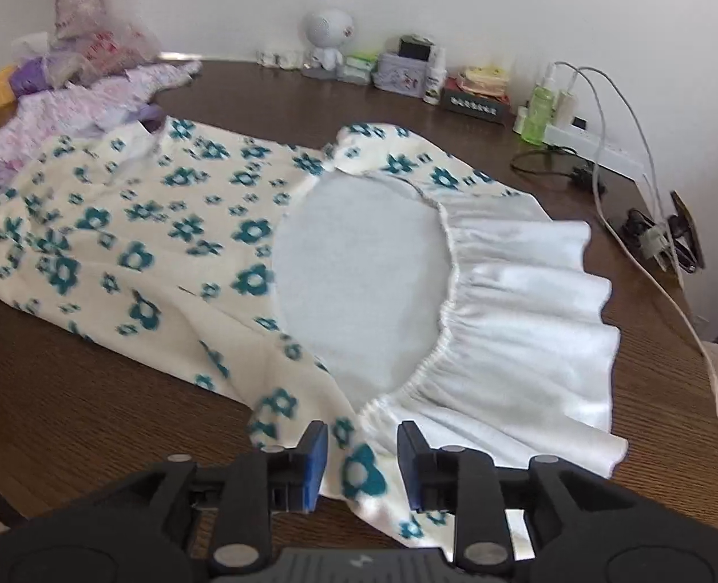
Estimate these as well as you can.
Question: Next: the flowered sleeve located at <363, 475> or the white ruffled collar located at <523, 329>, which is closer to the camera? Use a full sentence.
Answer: Between the flowered sleeve located at <363, 475> and the white ruffled collar located at <523, 329>, the one more in the foreground is the flowered sleeve.

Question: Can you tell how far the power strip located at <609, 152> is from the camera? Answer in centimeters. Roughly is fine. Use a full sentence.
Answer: The camera sees the power strip located at <609, 152> at a depth of 57 centimeters.

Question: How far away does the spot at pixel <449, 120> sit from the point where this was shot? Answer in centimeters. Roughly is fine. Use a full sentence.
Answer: In this image, the depth of the spot at pixel <449, 120> is roughly 60 centimeters.

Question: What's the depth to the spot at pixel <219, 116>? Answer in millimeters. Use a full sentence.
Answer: From the viewpoint of this photo, the spot at pixel <219, 116> is 531 millimeters away.

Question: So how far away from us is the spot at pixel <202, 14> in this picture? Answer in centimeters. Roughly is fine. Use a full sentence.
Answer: The spot at pixel <202, 14> appears at a camera distance of 75 centimeters.

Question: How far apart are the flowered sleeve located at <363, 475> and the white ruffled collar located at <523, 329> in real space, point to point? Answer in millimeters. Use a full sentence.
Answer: distance from the flowered sleeve located at <363, 475> to the white ruffled collar located at <523, 329> is roughly 153 millimeters

